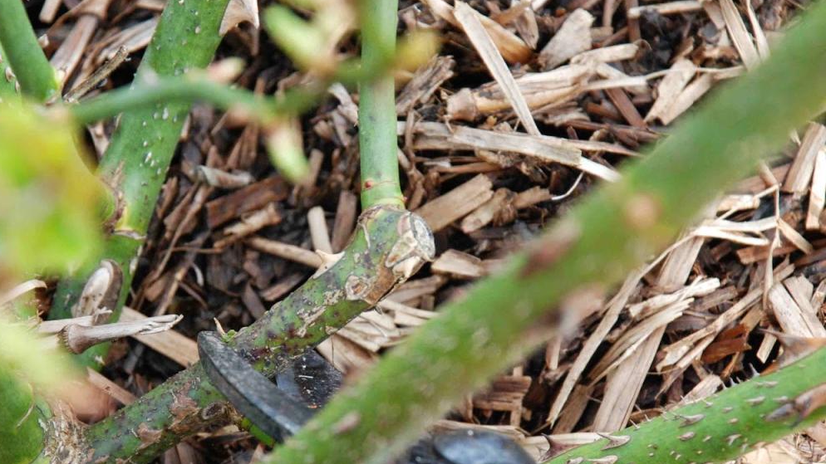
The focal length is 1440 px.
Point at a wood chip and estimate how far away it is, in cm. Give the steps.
Position in the image: (494, 64)
Edges: (458, 2), (537, 134)
Span in pixels = sqrt((537 - 458)^2 + (134 - 2)^2) = 154 px
Physical span: about 5.9 cm
Depth = focal length * physical span / span in pixels = 1440 * 5.9 / 154 = 55.2 cm
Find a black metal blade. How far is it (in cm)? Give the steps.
Position in the image: (251, 390)
Edges: (199, 343), (297, 430)
Span in pixels = sqrt((297 - 199)^2 + (430 - 343)^2) = 131 px
Physical span: about 3.7 cm
Depth = focal length * physical span / span in pixels = 1440 * 3.7 / 131 = 40.7 cm
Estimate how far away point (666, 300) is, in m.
0.54
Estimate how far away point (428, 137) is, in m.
0.56
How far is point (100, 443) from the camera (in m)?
0.48
